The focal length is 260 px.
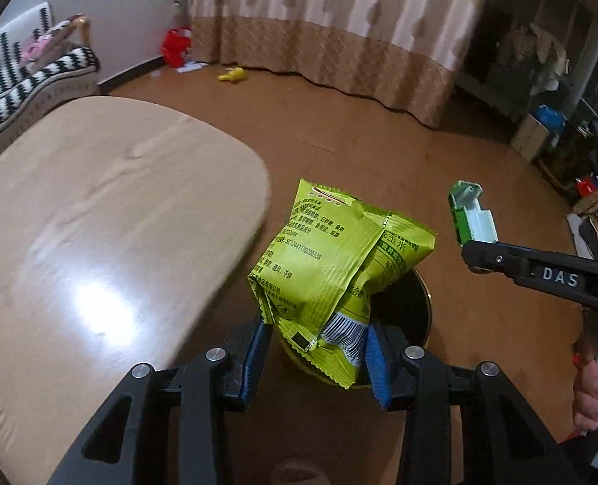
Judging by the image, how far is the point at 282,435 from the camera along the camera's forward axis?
415 mm

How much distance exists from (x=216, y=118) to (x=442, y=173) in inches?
42.69

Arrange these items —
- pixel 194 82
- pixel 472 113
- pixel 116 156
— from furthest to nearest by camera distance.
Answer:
1. pixel 472 113
2. pixel 194 82
3. pixel 116 156

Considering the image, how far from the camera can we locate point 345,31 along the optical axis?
1.105 m

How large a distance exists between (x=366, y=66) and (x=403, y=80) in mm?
237

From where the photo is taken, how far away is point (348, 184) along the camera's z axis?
34.40 inches

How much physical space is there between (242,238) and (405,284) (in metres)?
0.336

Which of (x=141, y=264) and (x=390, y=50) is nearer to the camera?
(x=141, y=264)

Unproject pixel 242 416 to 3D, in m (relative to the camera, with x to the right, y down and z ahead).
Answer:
(-0.120, 0.355, 0.430)

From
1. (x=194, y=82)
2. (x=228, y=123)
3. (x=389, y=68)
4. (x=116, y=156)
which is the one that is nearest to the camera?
(x=116, y=156)

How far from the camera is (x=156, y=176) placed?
17.4 centimetres

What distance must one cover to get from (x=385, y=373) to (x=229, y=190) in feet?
0.493

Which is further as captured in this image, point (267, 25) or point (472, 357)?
point (267, 25)

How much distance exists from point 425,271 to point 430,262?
0.151 ft

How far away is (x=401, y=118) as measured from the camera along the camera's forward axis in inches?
51.61

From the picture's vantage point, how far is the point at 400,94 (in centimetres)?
127.0

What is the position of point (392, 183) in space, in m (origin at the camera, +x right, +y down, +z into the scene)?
(0.354, -0.226, 0.917)

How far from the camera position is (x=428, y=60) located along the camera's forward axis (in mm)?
1049

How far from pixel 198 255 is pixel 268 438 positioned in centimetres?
47.3

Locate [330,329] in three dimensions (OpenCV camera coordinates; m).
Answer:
(0.012, 0.033, 0.094)

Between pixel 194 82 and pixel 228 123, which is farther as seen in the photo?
pixel 194 82

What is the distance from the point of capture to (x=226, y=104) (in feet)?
3.792

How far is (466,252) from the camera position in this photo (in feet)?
0.521
